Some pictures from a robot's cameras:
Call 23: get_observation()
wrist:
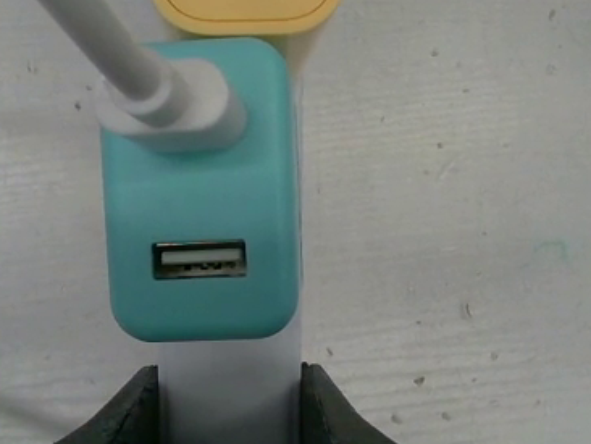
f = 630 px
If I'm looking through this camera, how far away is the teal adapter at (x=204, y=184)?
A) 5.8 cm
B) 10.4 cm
B
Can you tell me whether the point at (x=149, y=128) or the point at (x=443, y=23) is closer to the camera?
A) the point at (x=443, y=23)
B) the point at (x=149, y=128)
B
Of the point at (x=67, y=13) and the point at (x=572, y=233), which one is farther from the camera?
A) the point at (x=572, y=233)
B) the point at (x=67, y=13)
A
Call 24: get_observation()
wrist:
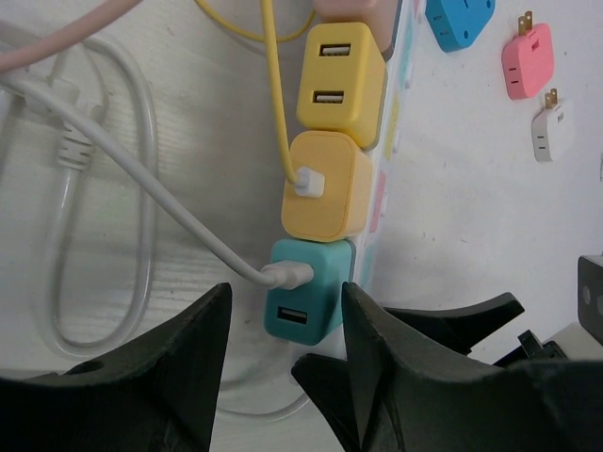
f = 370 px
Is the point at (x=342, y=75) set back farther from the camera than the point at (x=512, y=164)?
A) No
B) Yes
A
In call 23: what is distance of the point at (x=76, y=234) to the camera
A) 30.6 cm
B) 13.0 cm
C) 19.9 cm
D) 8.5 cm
C
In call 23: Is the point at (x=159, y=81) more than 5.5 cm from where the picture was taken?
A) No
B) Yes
B
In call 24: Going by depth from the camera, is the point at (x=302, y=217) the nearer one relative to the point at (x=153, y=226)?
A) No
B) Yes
B
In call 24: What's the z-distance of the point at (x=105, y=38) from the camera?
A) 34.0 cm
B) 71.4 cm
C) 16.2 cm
C
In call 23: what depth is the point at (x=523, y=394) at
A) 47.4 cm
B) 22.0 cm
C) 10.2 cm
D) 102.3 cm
B
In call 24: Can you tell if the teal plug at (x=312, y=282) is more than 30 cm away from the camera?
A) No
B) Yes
A
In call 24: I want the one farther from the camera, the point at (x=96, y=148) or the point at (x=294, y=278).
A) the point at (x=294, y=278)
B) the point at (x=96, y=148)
B
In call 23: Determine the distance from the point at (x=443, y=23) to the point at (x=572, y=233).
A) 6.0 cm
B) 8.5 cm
B
